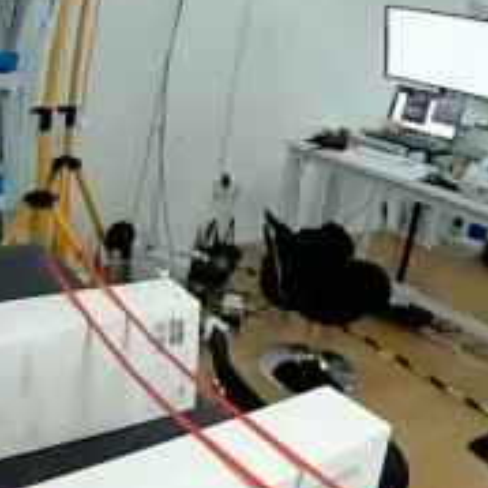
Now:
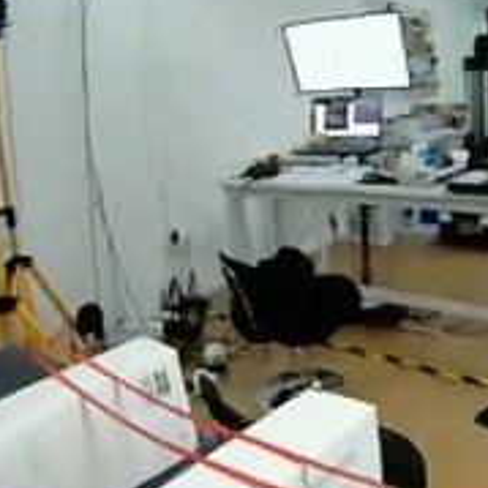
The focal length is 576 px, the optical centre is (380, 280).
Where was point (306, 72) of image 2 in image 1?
[398, 57]
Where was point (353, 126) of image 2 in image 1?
[429, 123]
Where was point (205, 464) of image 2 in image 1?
[199, 439]
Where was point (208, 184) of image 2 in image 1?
[273, 139]
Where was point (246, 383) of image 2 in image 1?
[256, 344]
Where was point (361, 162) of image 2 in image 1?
[427, 160]
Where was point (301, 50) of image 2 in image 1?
[399, 35]
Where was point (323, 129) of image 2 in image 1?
[399, 118]
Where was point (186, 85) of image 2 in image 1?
[277, 38]
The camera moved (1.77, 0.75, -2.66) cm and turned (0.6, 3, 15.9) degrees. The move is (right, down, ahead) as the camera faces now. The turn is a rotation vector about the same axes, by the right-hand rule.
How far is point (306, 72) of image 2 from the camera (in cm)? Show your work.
In image 1: (398, 57)
Lens distortion: too large to triangulate
Estimated depth: about 260.7 cm
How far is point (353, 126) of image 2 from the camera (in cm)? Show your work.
In image 1: (429, 123)
Lens distortion: too large to triangulate
Estimated depth: about 257.9 cm
